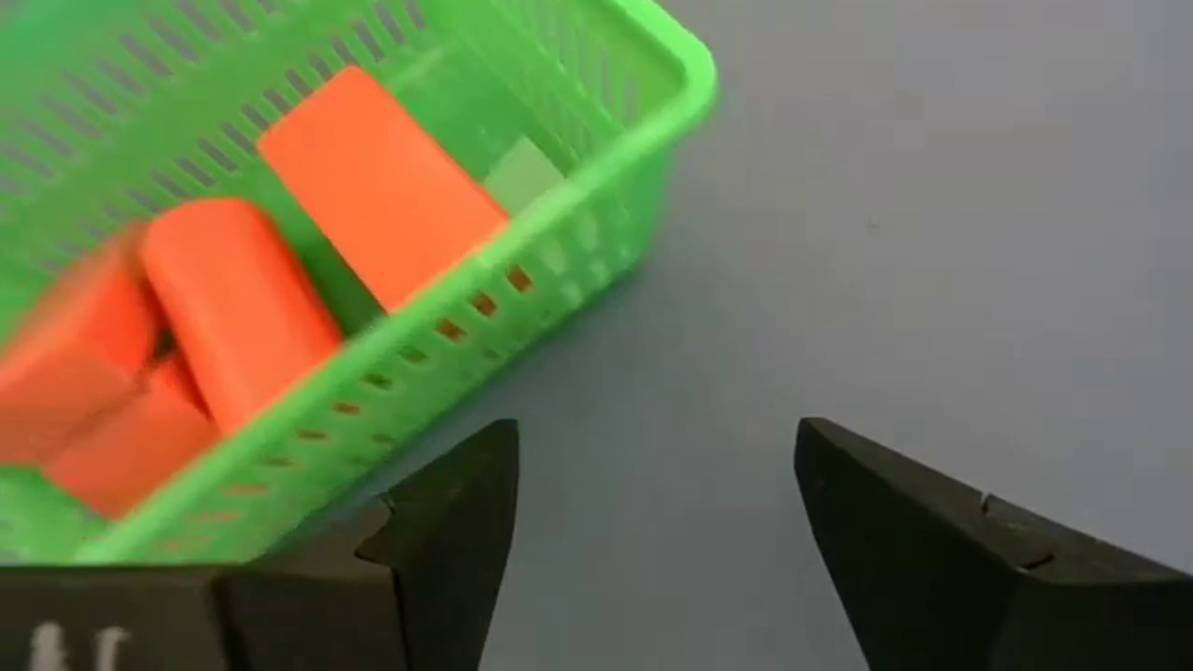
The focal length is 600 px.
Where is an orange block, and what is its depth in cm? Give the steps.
Position in the image: (399, 207)
Edges: (320, 230), (434, 139)
Apparent size = √((434 - 320)² + (230 - 139)²) = 146 px
True size ≈ 3.0 cm
Depth = focal length × true size / apparent size = 600 × 3.0 / 146 = 12.3 cm
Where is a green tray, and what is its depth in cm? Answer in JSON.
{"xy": [146, 84], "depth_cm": 13.8}
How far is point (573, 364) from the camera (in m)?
0.14
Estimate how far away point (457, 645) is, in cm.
7.5
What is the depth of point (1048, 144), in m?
0.13
